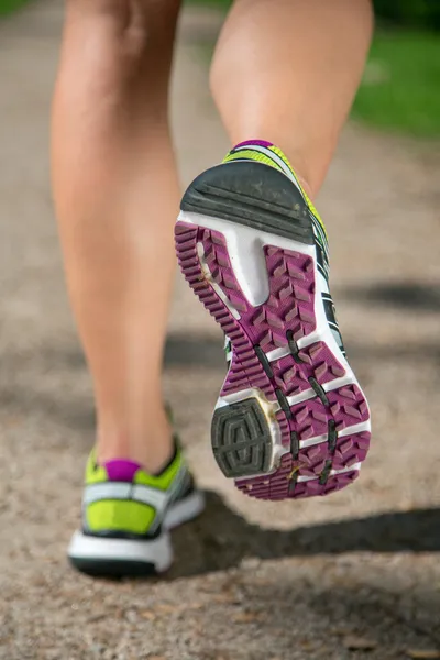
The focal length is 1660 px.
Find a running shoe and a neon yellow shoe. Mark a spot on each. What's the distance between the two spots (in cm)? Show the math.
Running shoe: at (271, 329), depth ≈ 119.2 cm
Neon yellow shoe: at (132, 517), depth ≈ 142.7 cm
Gap in the image plane ≈ 19.6 cm
Depth gap = 142.7 − 119.2 = 23.5 cm
Total distance = √(gap in the image plane² + depth gap²) = √(19.6² + 23.5²) = 30.6 cm
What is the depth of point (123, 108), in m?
1.385
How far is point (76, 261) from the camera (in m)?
1.402
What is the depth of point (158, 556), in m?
1.419
